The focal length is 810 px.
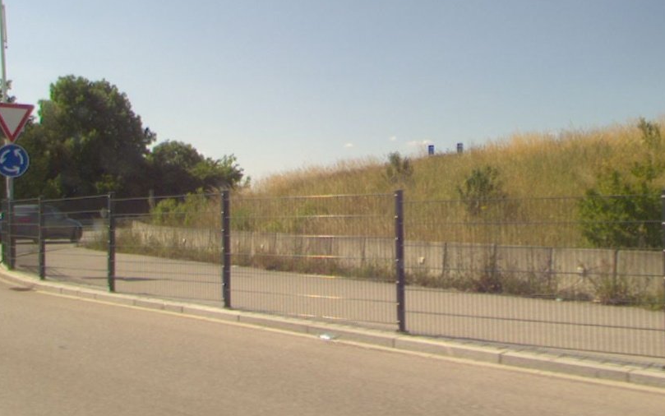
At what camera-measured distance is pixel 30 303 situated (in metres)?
10.5

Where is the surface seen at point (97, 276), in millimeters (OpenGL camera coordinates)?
(-4215, -1174, -14617)

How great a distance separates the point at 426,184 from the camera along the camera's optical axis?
2245 cm

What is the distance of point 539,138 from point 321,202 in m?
7.18

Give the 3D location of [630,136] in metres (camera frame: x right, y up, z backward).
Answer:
(8.22, 1.90, -22.01)

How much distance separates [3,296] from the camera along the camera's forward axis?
11.4m

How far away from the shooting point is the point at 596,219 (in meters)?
12.6

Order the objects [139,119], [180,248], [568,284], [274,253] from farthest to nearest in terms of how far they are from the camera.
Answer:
1. [139,119]
2. [180,248]
3. [274,253]
4. [568,284]

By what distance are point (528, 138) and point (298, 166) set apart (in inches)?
374

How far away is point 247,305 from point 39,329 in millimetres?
2697

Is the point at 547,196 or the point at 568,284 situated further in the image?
the point at 547,196

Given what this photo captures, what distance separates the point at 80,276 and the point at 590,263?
867cm

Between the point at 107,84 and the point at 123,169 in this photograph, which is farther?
the point at 107,84

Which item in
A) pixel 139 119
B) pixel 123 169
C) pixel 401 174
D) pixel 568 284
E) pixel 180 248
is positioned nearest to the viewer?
pixel 568 284

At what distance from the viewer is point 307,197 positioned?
2307 centimetres

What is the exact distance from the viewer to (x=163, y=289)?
12314 millimetres

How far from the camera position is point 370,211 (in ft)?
69.5

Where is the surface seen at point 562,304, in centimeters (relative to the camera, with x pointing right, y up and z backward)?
(318, -128, -1115)

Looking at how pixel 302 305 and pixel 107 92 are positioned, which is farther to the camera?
pixel 107 92

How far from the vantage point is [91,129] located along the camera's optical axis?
74479 mm

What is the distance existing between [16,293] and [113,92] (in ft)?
223

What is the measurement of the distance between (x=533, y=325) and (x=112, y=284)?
7.06 meters

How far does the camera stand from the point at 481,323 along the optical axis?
9.16 metres
